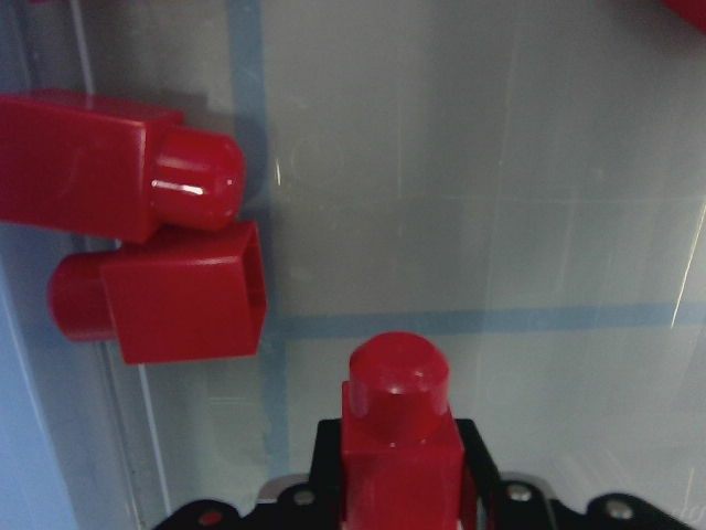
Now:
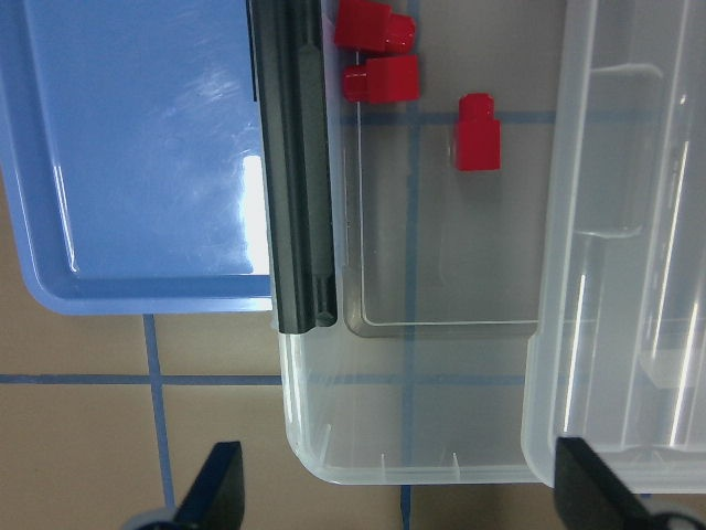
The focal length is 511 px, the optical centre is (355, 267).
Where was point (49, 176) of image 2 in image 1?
out of view
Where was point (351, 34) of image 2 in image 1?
[42, 204]
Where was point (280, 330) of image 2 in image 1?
out of view
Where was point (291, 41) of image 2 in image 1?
out of view
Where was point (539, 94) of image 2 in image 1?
[545, 279]
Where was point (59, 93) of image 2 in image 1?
out of view
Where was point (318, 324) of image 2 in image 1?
out of view
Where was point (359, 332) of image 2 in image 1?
out of view
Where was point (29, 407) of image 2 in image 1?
out of view
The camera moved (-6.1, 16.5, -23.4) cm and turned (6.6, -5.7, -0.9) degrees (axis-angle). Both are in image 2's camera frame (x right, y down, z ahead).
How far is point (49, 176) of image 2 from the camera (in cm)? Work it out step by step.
Match in image 1: out of view, so can't triangulate
Depth ≈ 43.1 cm
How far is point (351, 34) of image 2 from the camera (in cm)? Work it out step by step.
Match in image 1: (42, 204)
Lens distortion: small
Without the rotation = (42, 204) rotated by (-6.6, 5.7, 0.9) degrees = (111, 261)
Parallax in x = 111 − 351 = -240 px
Pixels from centre = 111 − 355 = -244 px
Depth = (focal length × move right − pixels from centre × move ahead) / parallax = (511 × (-6.1) − (-244) × (-23.4)) / (-240) = (-3117.1 − 5709.6) / (-240) = -8826.7 / (-240) = 36.8 cm
